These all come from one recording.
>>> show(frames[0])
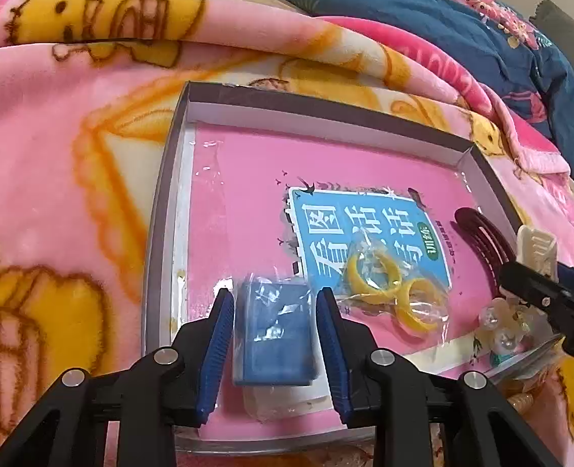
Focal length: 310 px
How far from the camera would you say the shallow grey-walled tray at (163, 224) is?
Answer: ~15 centimeters
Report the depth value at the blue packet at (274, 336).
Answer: ~12 centimeters
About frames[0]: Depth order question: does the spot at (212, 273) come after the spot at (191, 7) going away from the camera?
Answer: no
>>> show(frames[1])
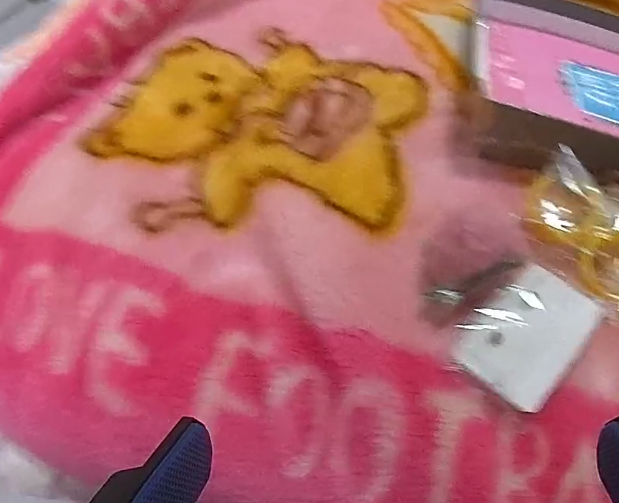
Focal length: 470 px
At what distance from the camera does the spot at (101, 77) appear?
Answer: ~33 centimeters
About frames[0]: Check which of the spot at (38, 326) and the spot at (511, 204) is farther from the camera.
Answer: the spot at (511, 204)
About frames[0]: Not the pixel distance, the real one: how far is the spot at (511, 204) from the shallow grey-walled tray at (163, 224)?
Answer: ~31 centimeters
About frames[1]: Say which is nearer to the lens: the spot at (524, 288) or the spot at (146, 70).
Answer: the spot at (524, 288)
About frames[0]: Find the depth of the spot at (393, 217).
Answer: ~23 centimeters
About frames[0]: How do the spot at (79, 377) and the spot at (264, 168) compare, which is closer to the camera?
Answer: the spot at (79, 377)
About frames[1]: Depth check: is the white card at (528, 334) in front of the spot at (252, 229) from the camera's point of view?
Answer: yes
